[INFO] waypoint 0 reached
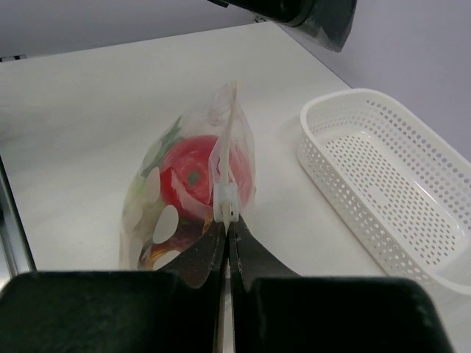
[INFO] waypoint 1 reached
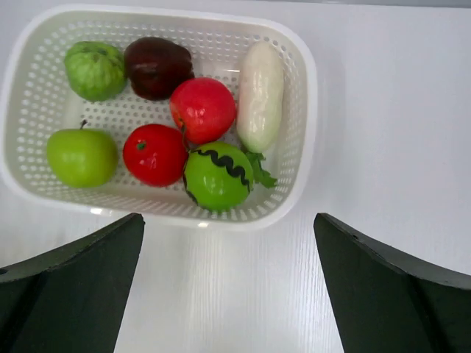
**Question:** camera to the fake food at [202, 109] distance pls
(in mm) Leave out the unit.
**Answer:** 328

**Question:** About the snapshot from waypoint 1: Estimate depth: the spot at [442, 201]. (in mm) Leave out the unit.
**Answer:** 381

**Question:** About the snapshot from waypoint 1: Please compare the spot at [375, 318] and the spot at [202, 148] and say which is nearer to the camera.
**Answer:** spot at [375, 318]

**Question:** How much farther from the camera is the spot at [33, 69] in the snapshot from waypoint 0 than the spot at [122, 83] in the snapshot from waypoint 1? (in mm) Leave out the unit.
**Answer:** 149

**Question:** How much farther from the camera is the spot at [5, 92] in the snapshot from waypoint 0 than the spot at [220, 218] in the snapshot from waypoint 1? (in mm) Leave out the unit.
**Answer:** 158

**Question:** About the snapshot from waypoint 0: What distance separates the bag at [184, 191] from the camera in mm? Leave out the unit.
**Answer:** 220

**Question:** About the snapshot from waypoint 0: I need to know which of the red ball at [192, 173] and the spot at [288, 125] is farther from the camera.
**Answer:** spot at [288, 125]

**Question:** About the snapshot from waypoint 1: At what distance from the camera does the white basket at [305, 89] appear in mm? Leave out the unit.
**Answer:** 320

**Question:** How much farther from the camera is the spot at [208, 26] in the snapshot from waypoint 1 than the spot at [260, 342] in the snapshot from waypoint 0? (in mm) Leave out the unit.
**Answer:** 303

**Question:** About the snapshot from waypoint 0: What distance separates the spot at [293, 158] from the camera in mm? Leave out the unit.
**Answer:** 518

